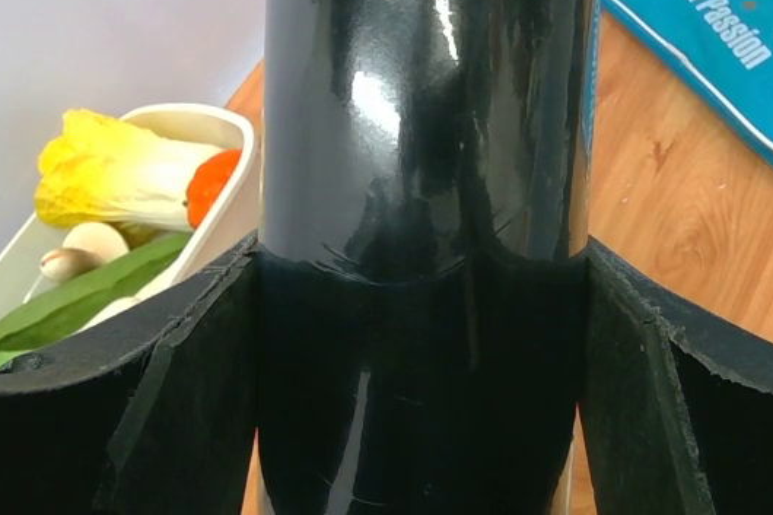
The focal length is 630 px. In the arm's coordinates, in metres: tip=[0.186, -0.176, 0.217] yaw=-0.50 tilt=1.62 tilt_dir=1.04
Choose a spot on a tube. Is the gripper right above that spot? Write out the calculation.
Tube: at (428, 34)
Spot straight below the gripper: (422, 244)
Gap right in the picture ≈ 0.033 m
Gap up in the picture ≈ -0.006 m (measured parallel to the ground, though from here the point appears above the landing spot)
Picture right, in the arm's axes = (cos(yaw), sin(yaw)) = (cos(-0.50), sin(-0.50)) = (0.878, -0.479)
Picture up, in the arm's axes = (-sin(yaw), cos(yaw)) = (0.479, 0.878)
Move = gap right · picture right + gap up · picture up = 0.033 · (0.878, -0.479) + (-0.006) · (0.479, 0.878) = (0.026, -0.021) m
Target = tip + move = (0.186, -0.176) + (0.026, -0.021) = (0.212, -0.197) m
Distance to move = √(0.026² + (-0.021)²) = 0.033 m
Lined up (within 0.02 m)? 0.033 ≥ 0.02, so no
